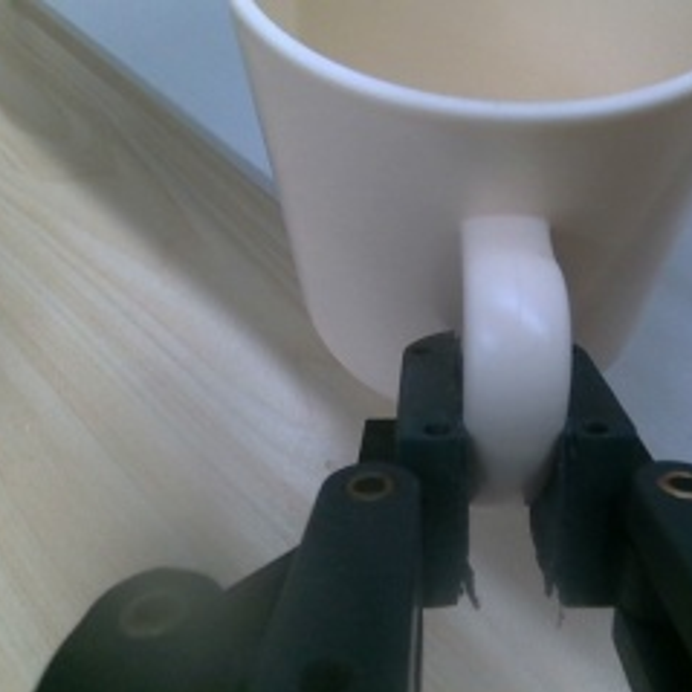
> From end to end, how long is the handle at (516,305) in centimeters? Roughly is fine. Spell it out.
Four centimetres
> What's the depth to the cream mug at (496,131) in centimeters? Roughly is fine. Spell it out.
Seven centimetres
